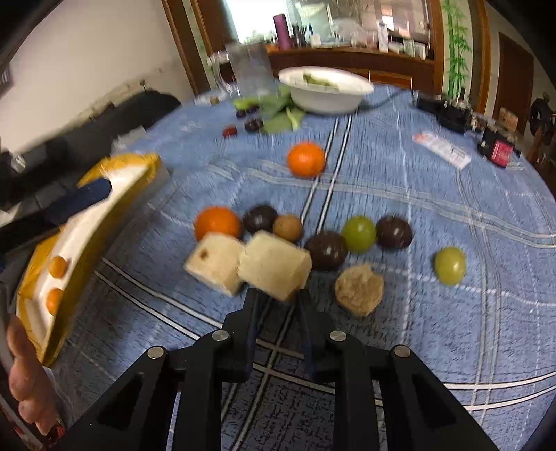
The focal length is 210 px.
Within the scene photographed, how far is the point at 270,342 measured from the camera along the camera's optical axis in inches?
4.53

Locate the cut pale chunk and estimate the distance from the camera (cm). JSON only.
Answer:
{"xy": [274, 265], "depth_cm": 11.2}

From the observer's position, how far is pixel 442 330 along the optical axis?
93 mm

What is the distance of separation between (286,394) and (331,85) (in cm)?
39.4

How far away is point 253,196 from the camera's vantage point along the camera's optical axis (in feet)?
0.630

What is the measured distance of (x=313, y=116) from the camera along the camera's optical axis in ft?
0.933

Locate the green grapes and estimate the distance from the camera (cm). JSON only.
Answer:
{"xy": [359, 233], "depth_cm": 12.8}

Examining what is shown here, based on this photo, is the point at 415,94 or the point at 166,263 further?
the point at 415,94

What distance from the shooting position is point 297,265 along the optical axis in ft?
0.361

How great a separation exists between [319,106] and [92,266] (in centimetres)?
35.1

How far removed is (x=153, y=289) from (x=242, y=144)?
0.206 m

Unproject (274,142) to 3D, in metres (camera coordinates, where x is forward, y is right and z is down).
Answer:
(0.244, 0.000, -0.120)

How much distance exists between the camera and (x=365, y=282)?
11.2 centimetres

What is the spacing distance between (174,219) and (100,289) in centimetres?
10.5

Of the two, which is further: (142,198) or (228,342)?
(142,198)

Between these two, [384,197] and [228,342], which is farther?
[384,197]

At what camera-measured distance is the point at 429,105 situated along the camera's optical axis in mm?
252

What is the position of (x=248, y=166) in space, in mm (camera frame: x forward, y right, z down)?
(220, -29, -79)

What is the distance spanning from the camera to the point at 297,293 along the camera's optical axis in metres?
0.112
